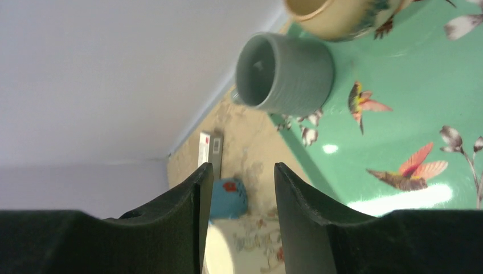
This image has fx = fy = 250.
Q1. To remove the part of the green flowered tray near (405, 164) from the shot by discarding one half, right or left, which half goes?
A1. right

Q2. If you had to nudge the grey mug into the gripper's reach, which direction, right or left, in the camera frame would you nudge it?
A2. left

